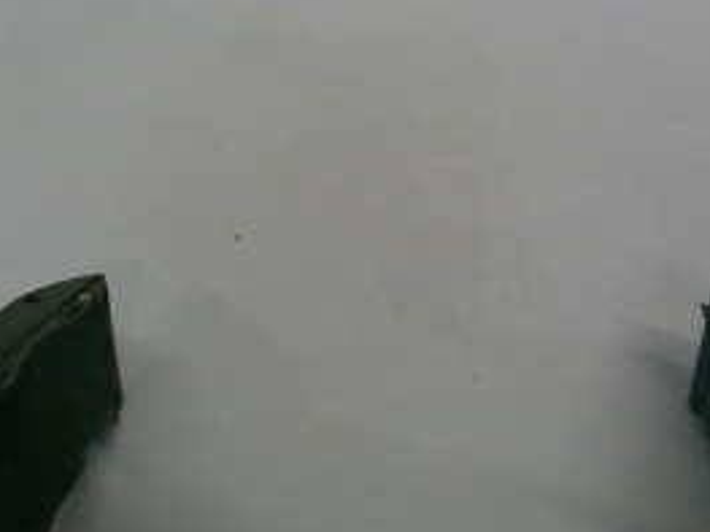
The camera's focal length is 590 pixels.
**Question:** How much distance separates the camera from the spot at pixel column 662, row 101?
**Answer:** 12.7 centimetres

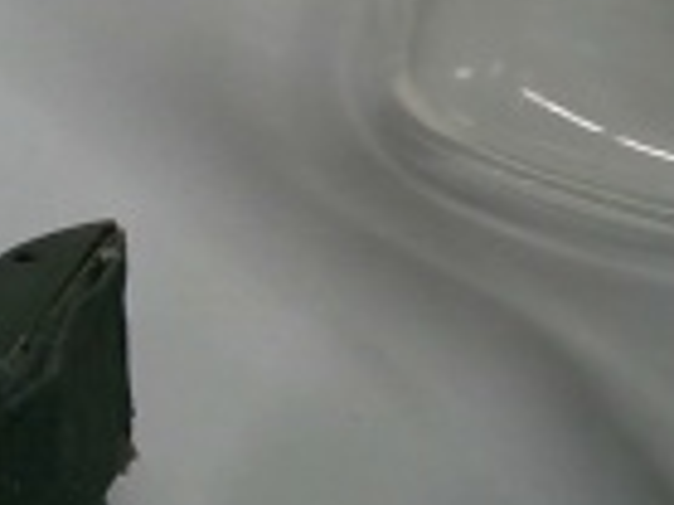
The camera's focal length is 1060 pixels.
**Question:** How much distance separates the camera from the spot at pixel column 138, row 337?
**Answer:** 13.2 centimetres

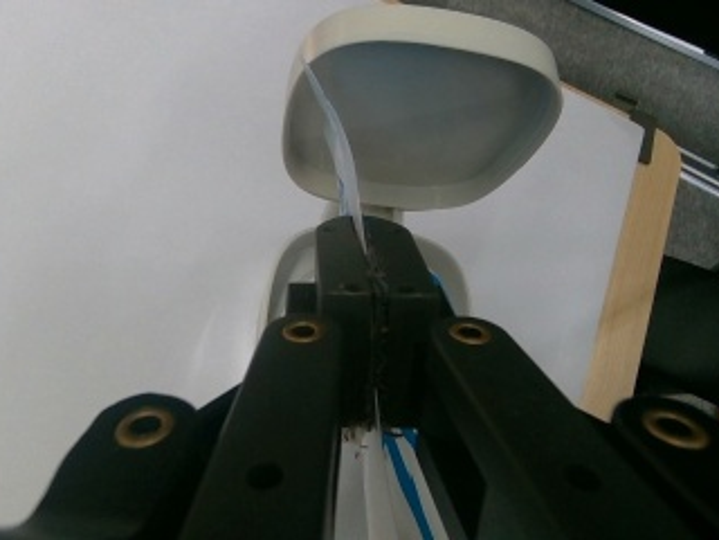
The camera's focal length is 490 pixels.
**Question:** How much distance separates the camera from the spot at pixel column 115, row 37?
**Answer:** 29.8 centimetres

